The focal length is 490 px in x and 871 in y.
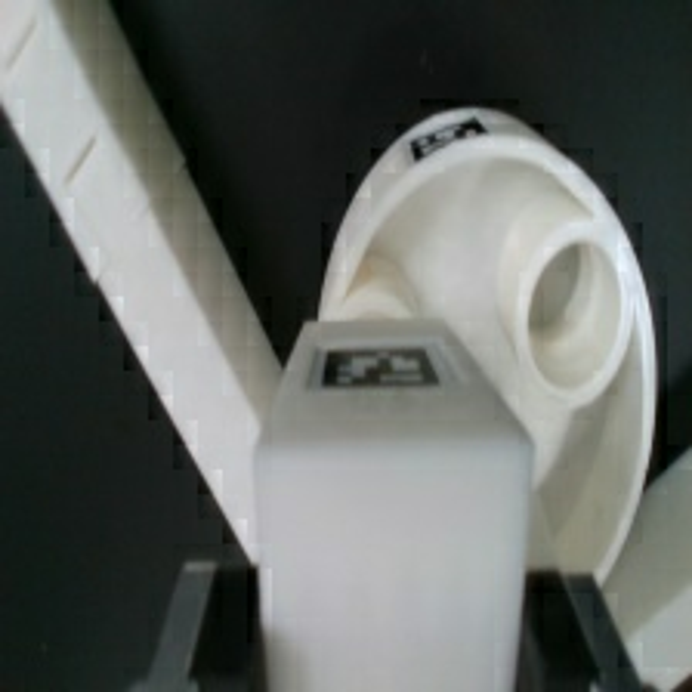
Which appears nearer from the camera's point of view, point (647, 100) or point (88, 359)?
point (647, 100)

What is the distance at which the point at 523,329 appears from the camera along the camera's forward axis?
5.78 inches

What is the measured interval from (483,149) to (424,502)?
8.7 centimetres

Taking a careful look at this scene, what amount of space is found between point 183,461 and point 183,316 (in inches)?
2.25

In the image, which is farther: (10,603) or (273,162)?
(10,603)

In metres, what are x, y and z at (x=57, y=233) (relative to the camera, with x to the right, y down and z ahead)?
(-0.102, -0.021, 0.171)

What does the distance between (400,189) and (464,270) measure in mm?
38

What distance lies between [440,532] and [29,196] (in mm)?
164

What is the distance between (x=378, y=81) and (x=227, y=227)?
59mm

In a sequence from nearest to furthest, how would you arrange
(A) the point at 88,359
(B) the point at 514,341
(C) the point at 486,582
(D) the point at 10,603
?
(C) the point at 486,582 < (B) the point at 514,341 < (A) the point at 88,359 < (D) the point at 10,603

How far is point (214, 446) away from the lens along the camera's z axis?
15.4cm

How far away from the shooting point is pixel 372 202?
0.480ft

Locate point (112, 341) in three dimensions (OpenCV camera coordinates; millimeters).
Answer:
(-87, 0, 180)

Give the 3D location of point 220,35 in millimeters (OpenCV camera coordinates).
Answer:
(-41, -55, 156)

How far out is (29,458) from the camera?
0.19 metres

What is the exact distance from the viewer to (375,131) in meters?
0.16

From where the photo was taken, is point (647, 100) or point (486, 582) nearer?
point (486, 582)

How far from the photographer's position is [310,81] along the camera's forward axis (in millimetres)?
159

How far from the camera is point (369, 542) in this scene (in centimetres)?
6.8

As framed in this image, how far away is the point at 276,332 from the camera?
17.8 cm

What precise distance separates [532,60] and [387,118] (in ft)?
0.15

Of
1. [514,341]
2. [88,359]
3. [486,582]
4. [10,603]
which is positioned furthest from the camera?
[10,603]

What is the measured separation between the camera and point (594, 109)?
159 mm
